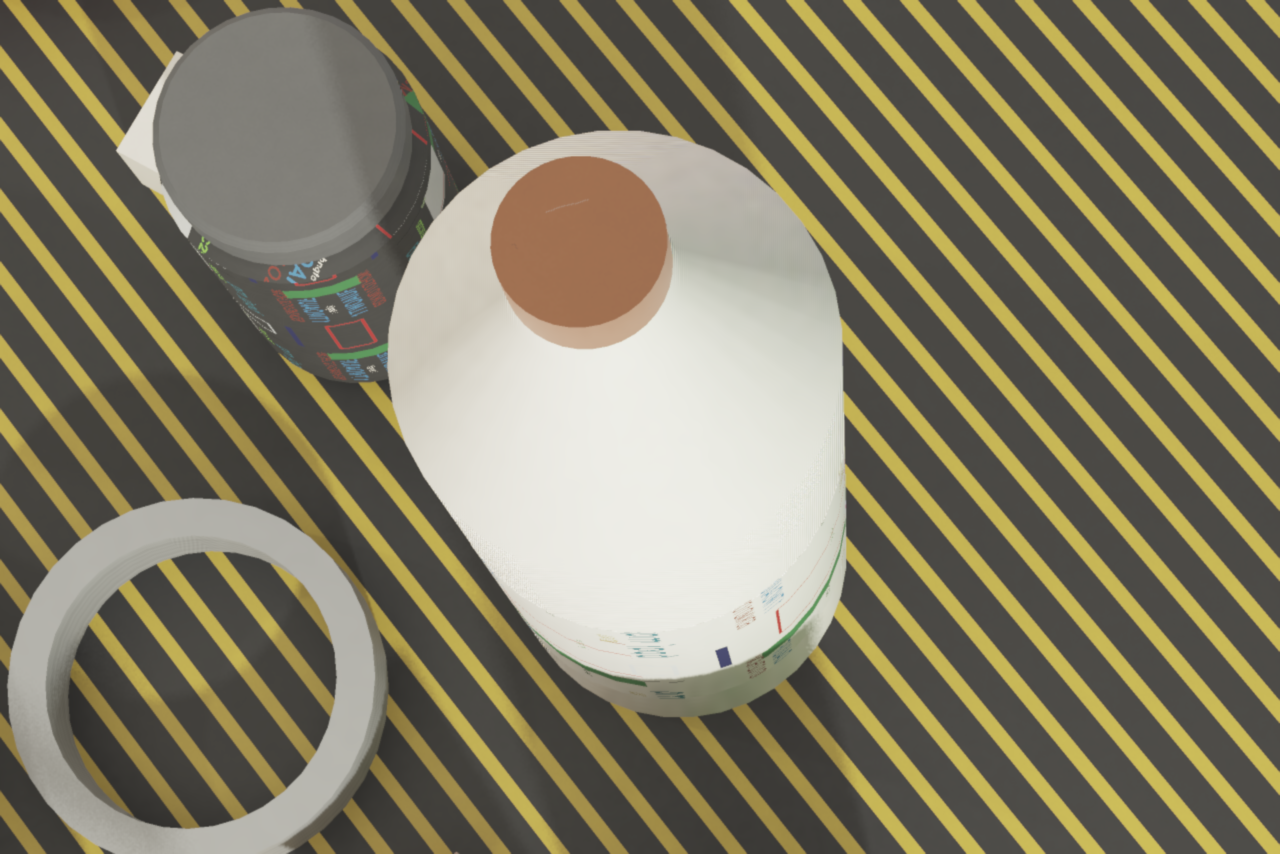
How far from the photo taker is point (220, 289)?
0.85 meters

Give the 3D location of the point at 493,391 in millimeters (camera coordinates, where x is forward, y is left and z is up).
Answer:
(568, 26, 6)

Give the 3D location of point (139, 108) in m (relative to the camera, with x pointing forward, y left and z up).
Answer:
(0.867, 0.138, 0.088)

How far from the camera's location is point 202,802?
82.6 centimetres

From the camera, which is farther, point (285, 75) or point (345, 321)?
point (345, 321)

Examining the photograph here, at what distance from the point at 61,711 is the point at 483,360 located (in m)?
0.30

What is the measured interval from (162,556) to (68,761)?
0.200 feet

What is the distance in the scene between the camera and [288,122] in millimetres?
725

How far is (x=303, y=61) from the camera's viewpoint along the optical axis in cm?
72.7

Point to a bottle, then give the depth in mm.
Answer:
[634,413], 560 mm

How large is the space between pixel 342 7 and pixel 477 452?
31.6 cm

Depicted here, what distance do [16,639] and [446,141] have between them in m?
0.18

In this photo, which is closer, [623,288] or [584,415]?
[623,288]

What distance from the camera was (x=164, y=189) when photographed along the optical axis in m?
0.74

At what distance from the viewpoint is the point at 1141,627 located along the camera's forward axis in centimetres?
81.9

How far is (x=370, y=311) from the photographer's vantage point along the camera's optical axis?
2.544ft

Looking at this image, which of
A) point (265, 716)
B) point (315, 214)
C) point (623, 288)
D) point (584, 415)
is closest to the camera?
point (623, 288)

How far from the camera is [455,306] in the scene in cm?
57.5
